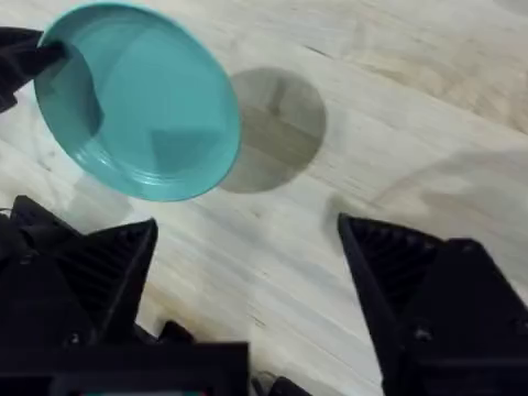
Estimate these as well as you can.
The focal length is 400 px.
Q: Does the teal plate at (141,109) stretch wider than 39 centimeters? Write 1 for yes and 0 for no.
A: 0
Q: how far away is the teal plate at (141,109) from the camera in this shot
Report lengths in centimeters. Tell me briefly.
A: The teal plate at (141,109) is at a depth of 34.3 centimeters.
